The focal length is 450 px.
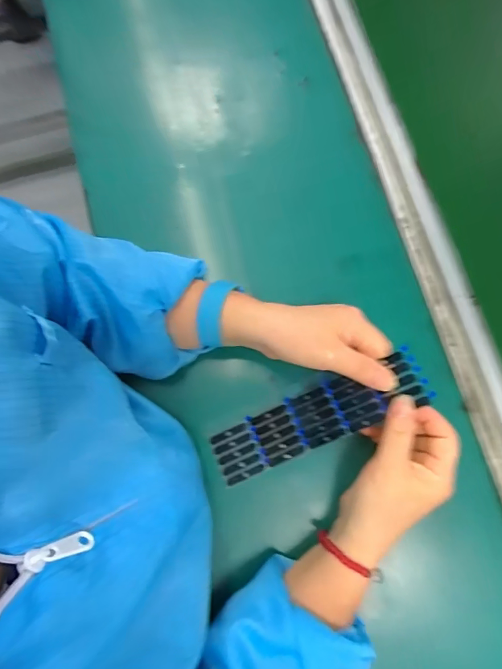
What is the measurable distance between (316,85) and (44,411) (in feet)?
3.00

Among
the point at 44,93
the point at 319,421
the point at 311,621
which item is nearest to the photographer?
the point at 311,621

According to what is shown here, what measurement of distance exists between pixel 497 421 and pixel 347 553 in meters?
0.18

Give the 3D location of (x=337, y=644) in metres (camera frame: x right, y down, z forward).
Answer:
(0.058, 0.208, 0.299)

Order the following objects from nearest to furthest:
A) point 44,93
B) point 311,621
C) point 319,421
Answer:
point 311,621, point 319,421, point 44,93

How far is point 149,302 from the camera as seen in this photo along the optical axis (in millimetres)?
345

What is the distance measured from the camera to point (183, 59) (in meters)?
1.05

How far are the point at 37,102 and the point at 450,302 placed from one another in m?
1.44

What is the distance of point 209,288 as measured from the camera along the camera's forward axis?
0.38m

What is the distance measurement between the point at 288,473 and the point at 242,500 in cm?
5.0

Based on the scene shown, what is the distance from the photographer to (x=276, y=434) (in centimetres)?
39.9

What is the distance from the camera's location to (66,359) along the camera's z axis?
309 mm

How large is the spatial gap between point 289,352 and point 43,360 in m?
0.18

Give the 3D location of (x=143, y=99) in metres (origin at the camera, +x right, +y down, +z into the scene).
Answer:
(-0.284, -0.619, 1.172)

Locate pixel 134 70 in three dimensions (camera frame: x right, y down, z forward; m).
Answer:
(-0.290, -0.655, 1.105)

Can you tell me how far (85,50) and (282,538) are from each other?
1164 mm

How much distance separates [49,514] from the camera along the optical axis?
227 millimetres

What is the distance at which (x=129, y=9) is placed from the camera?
97.9 centimetres

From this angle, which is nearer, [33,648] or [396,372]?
[33,648]

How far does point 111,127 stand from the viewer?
125.2 cm

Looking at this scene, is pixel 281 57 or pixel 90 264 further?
pixel 281 57

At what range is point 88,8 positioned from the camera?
3.308 feet

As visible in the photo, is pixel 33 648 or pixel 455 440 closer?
pixel 33 648
